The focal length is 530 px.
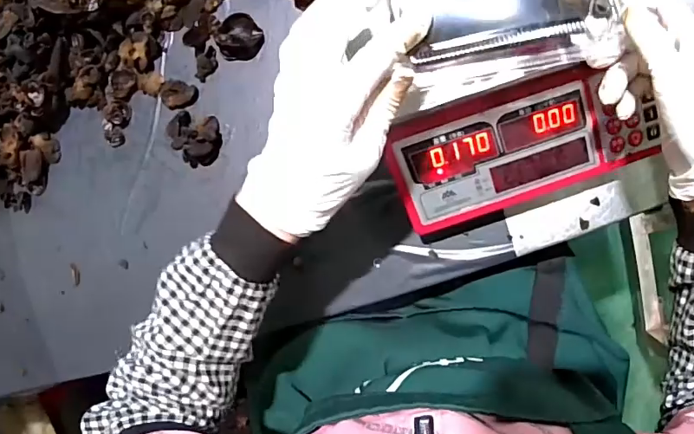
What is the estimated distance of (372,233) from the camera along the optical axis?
0.48 metres

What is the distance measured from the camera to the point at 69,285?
1.814 ft

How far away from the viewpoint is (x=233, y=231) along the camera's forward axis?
1.173 ft

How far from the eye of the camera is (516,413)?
0.886 ft

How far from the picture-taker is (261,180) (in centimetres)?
34.9

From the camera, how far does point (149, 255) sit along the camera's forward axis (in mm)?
537

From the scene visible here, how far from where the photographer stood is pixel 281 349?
514 millimetres

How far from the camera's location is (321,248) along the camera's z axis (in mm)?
494

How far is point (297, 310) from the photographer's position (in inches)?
19.91

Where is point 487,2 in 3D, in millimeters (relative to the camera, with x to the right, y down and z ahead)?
(88, -133, 304)

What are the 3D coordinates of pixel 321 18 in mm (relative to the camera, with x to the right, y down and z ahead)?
(-16, -123, 313)
